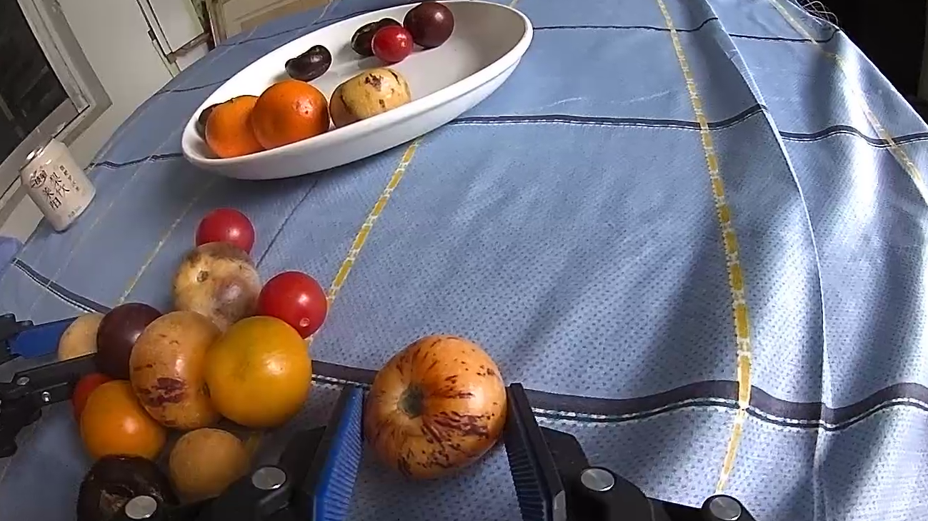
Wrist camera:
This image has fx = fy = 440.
[INFO] gripper opening for the red-streaked orange apple-like fruit seen at (436, 406) (centimeters): 3.8
[INFO] measured depth of the red-streaked orange apple-like fruit seen at (436, 406) (centimeters): 10.2
